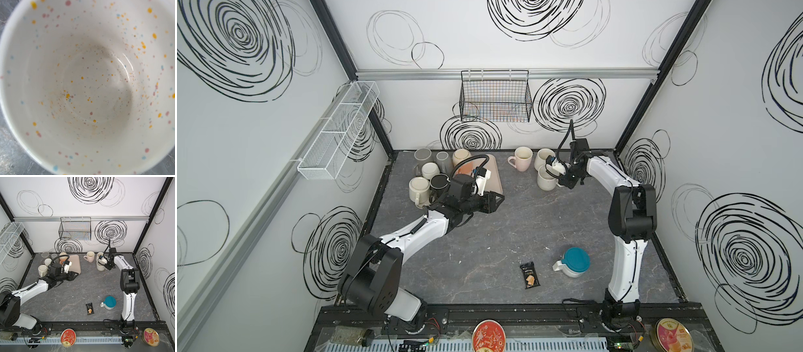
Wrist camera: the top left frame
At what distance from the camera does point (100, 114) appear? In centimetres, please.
Maybe 13.6 cm.
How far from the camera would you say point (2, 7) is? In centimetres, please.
That's 15.2 cm.
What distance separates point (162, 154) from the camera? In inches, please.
2.3 in or so.
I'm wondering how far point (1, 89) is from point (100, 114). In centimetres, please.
9.3 cm
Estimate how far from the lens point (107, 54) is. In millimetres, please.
It's about 132 mm away.
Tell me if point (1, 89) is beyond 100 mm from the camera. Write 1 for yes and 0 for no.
0
